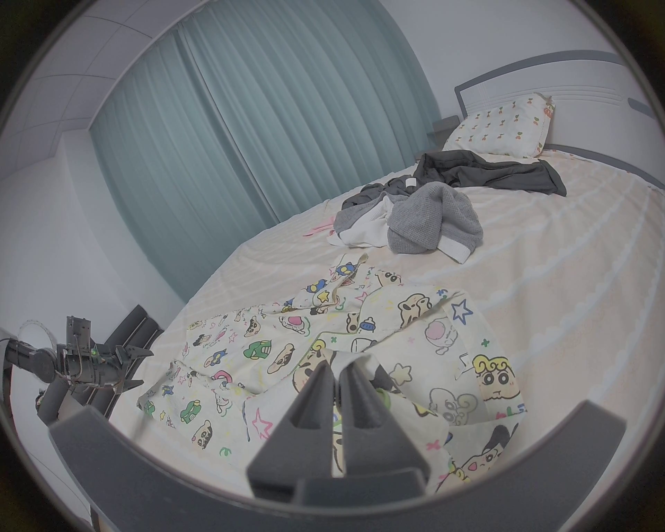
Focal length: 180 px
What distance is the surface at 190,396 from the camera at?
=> Approximately 210 millimetres.
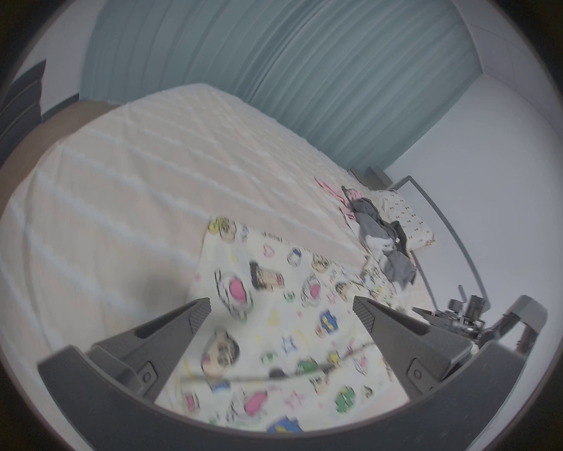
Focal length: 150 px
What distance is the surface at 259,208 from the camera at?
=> Approximately 306 millimetres.
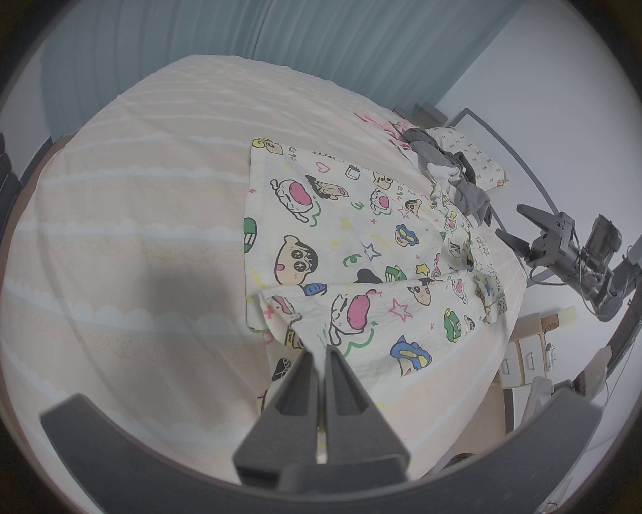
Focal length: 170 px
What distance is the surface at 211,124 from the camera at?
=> Approximately 201 millimetres.
